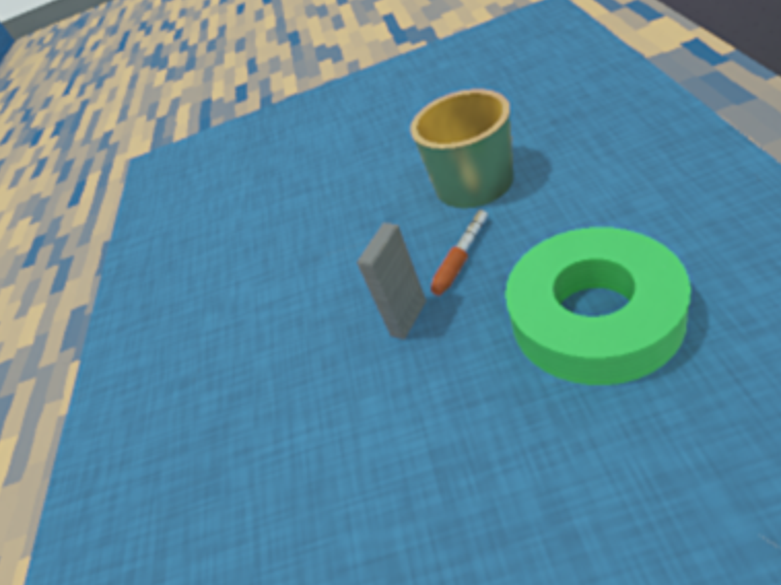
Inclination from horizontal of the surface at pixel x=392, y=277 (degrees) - 90 degrees
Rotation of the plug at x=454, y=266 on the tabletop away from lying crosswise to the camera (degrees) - 60 degrees
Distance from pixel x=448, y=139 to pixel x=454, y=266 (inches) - 4 inches
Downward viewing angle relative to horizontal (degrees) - 44 degrees
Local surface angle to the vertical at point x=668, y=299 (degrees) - 90 degrees
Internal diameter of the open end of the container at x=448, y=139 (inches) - 2 inches
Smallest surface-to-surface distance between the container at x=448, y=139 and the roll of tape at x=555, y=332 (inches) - 2 inches
